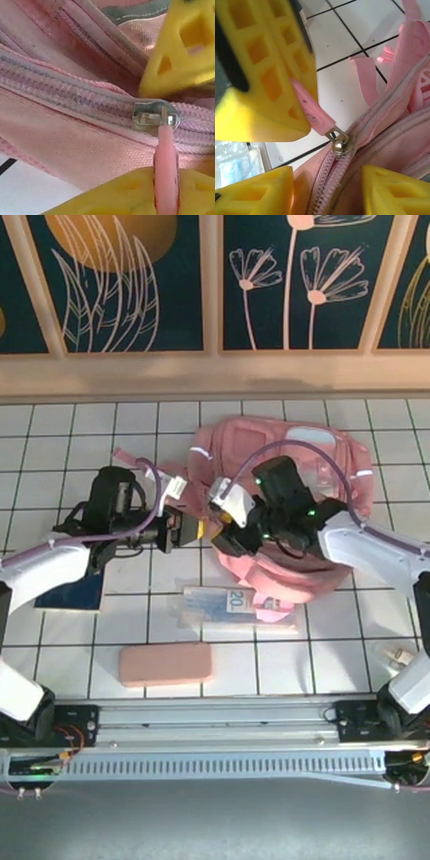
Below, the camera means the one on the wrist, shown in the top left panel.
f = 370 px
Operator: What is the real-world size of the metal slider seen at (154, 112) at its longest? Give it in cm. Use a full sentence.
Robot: The true length of the metal slider seen at (154, 112), not its pixel size, is 1.3 cm.
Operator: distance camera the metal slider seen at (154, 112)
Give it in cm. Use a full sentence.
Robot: In camera coordinates, the metal slider seen at (154, 112) has a depth of 9.8 cm.
